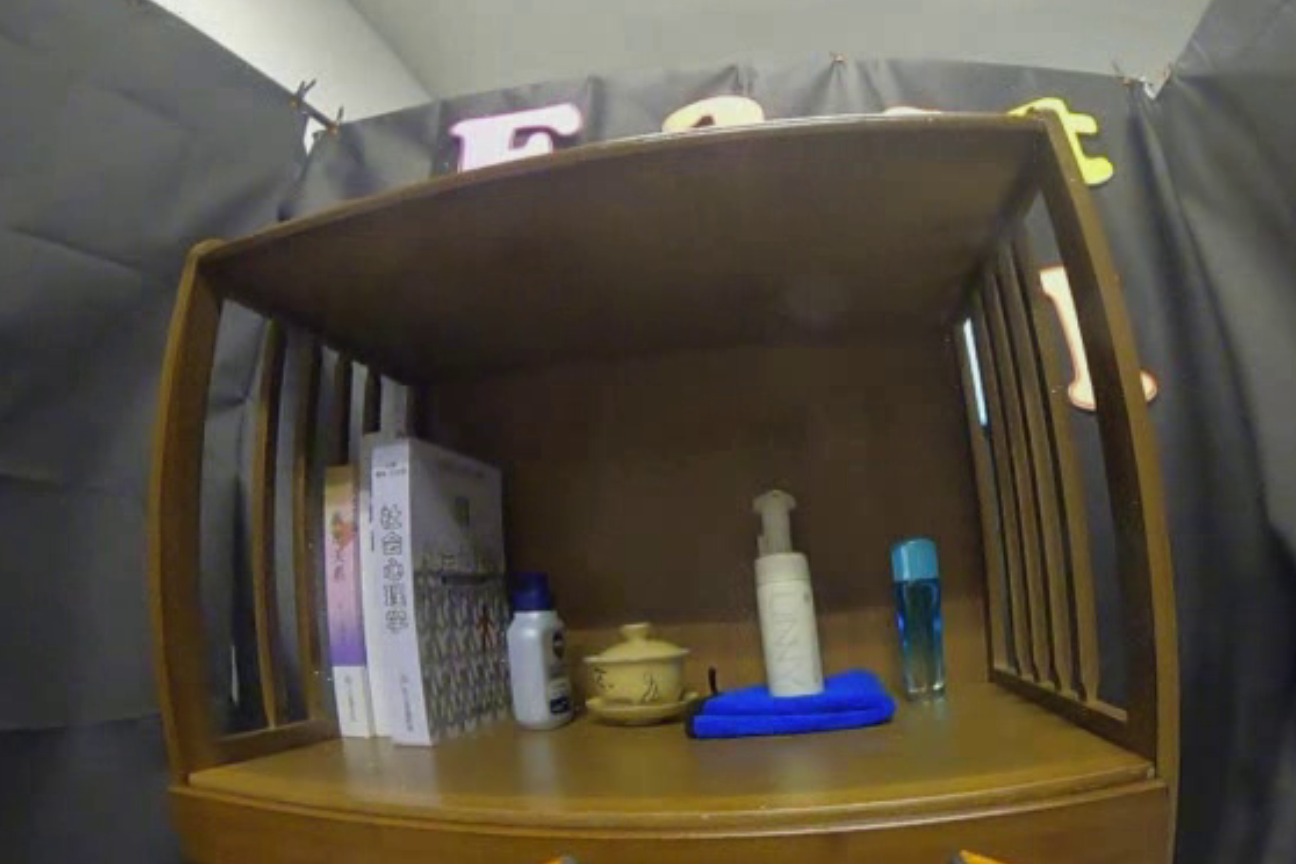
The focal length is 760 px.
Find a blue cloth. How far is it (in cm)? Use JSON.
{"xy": [855, 704], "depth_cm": 49.8}
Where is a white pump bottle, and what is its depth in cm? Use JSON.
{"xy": [783, 570], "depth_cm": 58.7}
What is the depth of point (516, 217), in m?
0.415
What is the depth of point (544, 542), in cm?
69.1
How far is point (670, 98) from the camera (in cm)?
121.8
